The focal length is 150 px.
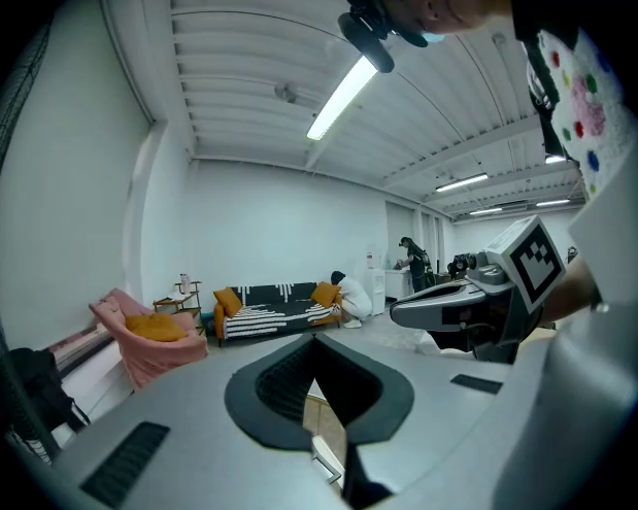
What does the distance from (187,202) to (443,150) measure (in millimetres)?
4229

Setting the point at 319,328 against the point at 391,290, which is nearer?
the point at 319,328

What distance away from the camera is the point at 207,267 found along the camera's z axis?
77.71 inches

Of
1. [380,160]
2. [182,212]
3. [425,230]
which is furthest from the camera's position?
[425,230]

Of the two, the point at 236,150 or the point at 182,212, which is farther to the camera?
the point at 236,150

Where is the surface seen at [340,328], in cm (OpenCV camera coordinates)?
(33.0, 110.1, 219.0)

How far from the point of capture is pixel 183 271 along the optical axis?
1.805 m

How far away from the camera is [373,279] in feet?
8.769

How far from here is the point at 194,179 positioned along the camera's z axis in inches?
74.90

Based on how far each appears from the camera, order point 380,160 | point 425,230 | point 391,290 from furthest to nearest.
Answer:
point 425,230 > point 391,290 > point 380,160

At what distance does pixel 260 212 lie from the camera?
2.367 meters

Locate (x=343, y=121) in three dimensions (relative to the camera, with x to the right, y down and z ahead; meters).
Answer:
(0.314, -1.656, 1.572)

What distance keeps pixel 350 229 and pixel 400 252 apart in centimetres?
171.1

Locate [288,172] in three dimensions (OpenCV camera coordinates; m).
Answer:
(-0.551, -1.497, 2.597)

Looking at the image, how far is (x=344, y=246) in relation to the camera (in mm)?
3001

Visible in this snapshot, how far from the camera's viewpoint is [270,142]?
2.091 m

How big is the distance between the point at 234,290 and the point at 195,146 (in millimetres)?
2348

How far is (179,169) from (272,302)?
7.760 feet

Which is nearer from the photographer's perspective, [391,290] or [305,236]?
[305,236]

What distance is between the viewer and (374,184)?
3268mm

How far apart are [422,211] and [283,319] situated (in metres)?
4.956

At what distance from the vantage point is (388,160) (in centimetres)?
255.5

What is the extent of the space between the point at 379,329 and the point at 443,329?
2.361 m
